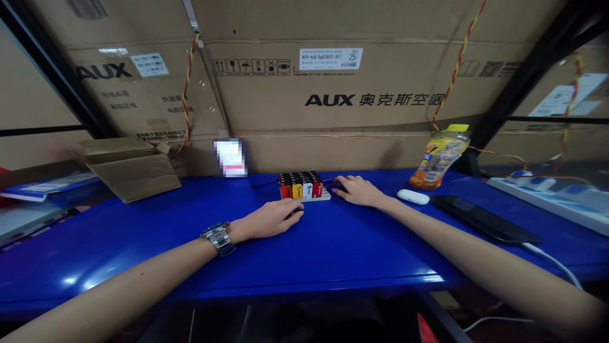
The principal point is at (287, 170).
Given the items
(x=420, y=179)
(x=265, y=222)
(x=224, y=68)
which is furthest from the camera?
(x=420, y=179)

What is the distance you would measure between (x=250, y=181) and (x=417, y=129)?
1.927ft

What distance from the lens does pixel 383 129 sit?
1.498 ft

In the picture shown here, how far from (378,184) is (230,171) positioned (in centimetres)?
48.1

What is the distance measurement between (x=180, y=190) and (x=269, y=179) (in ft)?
0.889

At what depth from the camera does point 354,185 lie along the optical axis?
34.2cm

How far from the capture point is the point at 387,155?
51.6 centimetres

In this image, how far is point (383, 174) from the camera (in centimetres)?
52.0

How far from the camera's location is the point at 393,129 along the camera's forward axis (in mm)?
463

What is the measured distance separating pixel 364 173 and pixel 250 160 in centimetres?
41.3

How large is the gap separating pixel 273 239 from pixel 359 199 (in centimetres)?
20.4

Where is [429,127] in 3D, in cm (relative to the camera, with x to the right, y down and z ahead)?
(44.7, -18.0, 46.4)

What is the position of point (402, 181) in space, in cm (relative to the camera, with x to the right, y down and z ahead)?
(35.6, 4.6, 45.8)

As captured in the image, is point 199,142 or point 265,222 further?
point 199,142

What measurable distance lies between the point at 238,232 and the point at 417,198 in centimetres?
40.3

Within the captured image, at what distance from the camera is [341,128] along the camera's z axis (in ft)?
1.493

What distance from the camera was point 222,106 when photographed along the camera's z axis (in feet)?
1.341

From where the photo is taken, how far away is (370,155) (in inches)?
20.29

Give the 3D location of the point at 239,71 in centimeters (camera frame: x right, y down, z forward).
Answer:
(-11.9, -32.0, 36.1)

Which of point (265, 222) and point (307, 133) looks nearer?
point (265, 222)

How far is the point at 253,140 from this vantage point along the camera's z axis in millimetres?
474

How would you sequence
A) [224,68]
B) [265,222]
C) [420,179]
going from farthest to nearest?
[420,179] → [224,68] → [265,222]
